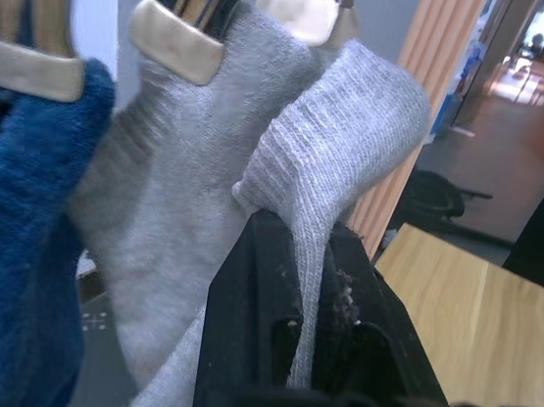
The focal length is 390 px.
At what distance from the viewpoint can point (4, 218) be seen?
85 millimetres

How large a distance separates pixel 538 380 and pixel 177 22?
0.362 m

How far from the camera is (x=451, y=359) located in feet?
0.989

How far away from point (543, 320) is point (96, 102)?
0.427 metres

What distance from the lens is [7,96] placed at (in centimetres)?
8.4

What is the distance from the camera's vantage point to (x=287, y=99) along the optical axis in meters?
0.095

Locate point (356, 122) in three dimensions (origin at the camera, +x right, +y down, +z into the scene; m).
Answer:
(0.018, -0.017, 0.083)

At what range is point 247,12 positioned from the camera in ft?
0.304

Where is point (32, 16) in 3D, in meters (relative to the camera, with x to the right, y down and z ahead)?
(-0.050, -0.039, 0.078)

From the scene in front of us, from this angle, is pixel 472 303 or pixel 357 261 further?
pixel 472 303

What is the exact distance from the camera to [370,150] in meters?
0.082

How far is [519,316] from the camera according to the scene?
1.193 feet

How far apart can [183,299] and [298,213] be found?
0.062 m

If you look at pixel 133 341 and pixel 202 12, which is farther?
pixel 133 341

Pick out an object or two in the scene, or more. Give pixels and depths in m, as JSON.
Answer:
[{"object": "grey socks", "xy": [338, 133], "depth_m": 0.082}]

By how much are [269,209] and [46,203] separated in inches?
2.14

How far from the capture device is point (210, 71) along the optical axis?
0.314 ft

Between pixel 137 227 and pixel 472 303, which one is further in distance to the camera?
pixel 472 303
